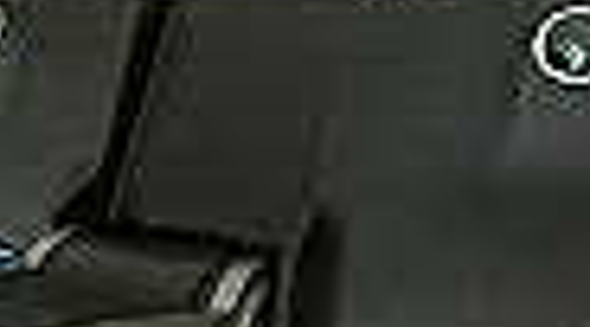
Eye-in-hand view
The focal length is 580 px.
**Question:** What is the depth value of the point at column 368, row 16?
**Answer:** 0.455 meters

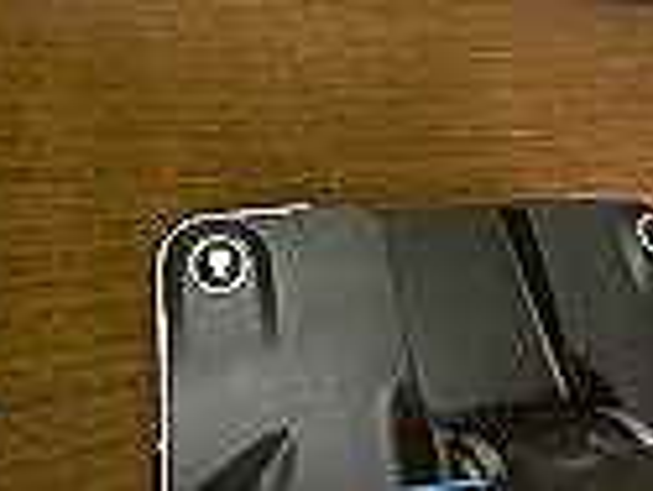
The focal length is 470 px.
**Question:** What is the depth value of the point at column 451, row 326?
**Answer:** 0.520 meters

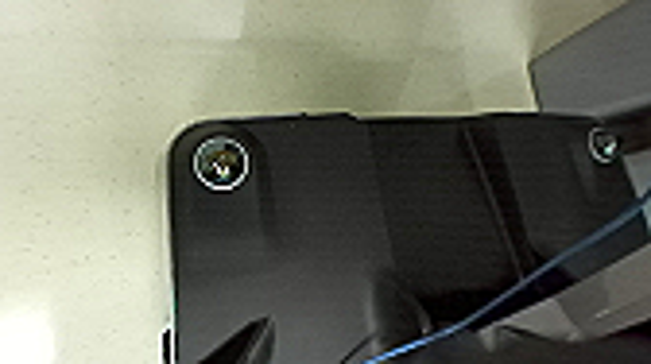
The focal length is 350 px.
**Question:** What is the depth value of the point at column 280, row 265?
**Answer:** 0.358 meters

